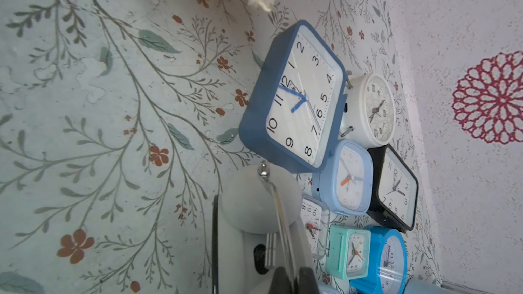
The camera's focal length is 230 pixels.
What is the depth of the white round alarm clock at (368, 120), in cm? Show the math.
Real size ≈ 10.6 cm
Edges: (363, 147), (378, 74)
Apparent size = √((378 − 363)² + (147 − 74)²) = 75 px
Depth = focal length × real size / apparent size = 230 × 10.6 / 75 = 32.5 cm
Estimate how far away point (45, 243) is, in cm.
14.2
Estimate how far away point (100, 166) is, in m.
0.162
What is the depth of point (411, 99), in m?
0.557
